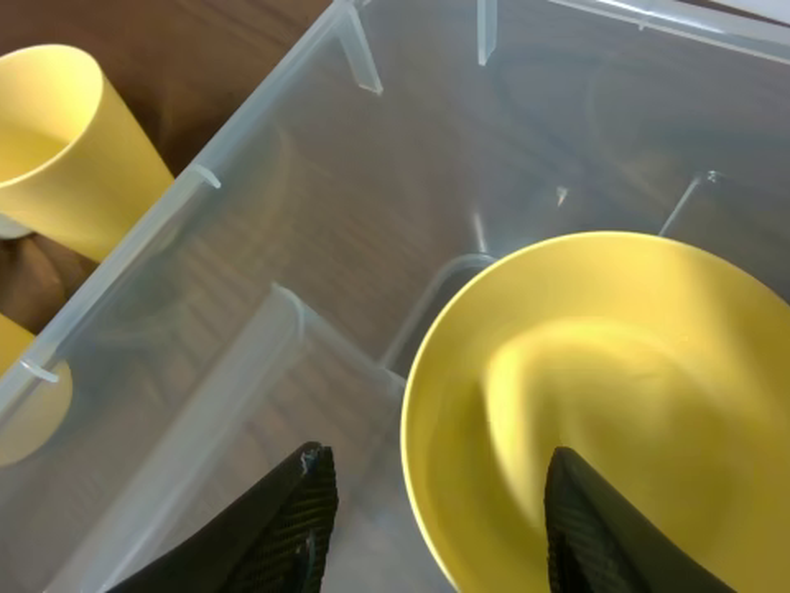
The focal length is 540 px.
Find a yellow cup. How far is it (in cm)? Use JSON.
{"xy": [37, 142], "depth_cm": 24.0}
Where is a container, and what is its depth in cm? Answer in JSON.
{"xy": [464, 129], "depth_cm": 16.7}
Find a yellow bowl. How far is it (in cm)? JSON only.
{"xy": [614, 348], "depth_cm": 15.9}
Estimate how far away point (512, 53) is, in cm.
14.0
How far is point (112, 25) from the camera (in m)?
0.367
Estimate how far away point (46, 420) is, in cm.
10.2
